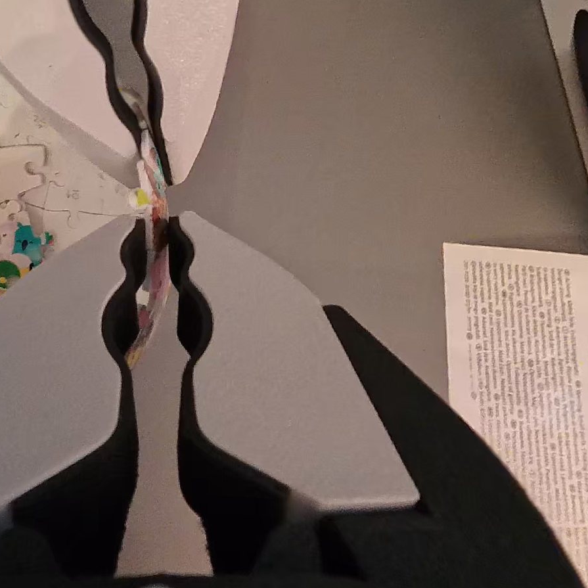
**Question:** Could you estimate how far pixel column 281, row 519 is from the camera? Answer in millimeters. Number only.
**Answer:** 69

**Question:** Compared with pixel column 449, row 83, is pixel column 259, row 364 farther from the camera? (yes/no)
**Answer:** No

**Question:** Which lies at the greater depth: pixel column 162, row 178 or pixel column 416, row 496?
**Answer:** pixel column 162, row 178

**Question:** Find the distance between pixel column 175, row 227 and the camera. Answer in millimeters. Number only.
**Answer:** 118

**Question:** Pixel column 297, row 511 is how far from the camera? Answer in millimeters. Number only.
**Answer:** 68

**Question:** In three-dimensional space, how far apart are pixel column 416, row 496 and pixel column 281, row 519? Answer in millimeters. Number only.
**Answer:** 17

